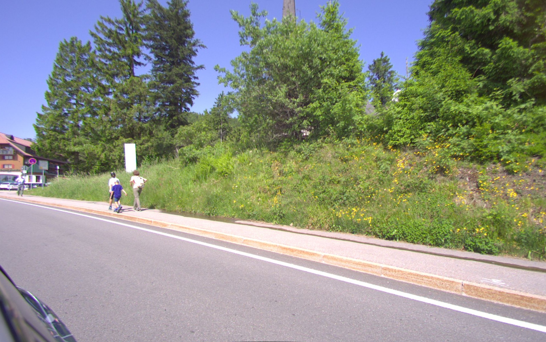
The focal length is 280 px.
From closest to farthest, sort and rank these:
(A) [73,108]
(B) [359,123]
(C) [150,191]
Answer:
(B) [359,123]
(C) [150,191]
(A) [73,108]

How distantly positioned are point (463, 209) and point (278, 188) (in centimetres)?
538

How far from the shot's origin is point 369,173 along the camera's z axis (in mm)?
7997

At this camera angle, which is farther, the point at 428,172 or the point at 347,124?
the point at 347,124

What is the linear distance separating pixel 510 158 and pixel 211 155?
1162 centimetres

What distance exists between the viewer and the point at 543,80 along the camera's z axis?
7.26m

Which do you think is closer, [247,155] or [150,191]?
[247,155]

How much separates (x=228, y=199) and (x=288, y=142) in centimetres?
373

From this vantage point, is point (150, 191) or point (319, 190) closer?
point (319, 190)

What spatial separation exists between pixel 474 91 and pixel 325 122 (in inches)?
190

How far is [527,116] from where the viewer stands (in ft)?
23.9

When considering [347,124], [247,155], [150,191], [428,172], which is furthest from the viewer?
[150,191]

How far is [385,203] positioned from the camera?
7388 mm

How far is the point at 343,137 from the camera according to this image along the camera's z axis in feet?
35.7

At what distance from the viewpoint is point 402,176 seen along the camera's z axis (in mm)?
7946

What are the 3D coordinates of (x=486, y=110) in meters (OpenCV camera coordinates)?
(5.88, -1.57, 7.67)

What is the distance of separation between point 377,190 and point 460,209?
203 cm

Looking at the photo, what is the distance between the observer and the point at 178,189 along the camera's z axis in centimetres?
1276

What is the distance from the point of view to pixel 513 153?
6857 mm

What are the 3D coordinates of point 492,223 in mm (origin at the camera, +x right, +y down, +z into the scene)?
(4366, 1006, 5540)

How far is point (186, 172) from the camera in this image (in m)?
14.7

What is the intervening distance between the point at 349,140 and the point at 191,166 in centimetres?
823

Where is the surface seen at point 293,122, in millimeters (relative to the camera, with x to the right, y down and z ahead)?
(1064, -1981, 12288)
